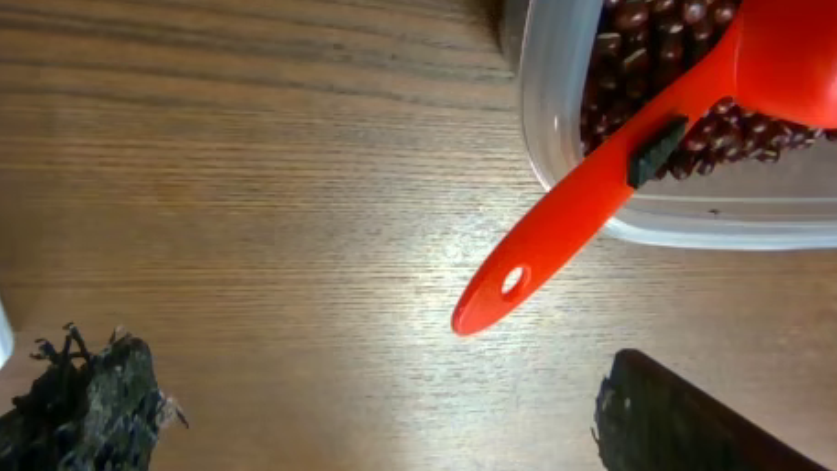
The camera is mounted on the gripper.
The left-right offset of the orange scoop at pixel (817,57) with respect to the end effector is 96 mm to the right.
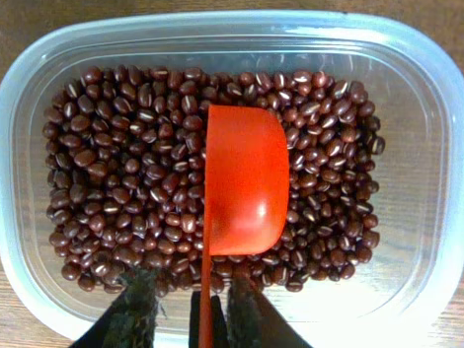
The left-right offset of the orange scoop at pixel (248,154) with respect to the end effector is 18 mm to the right.
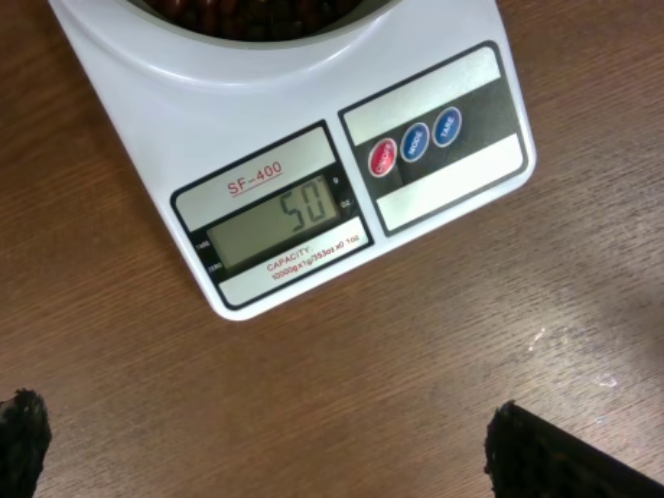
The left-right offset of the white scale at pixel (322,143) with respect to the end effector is 19 mm to the right.
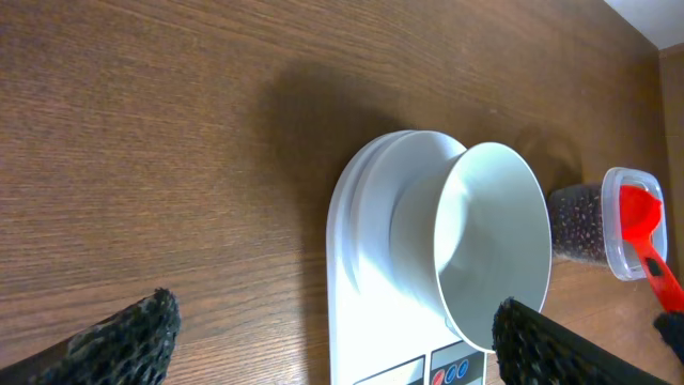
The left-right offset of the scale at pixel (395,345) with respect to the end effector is 36 mm to the right.
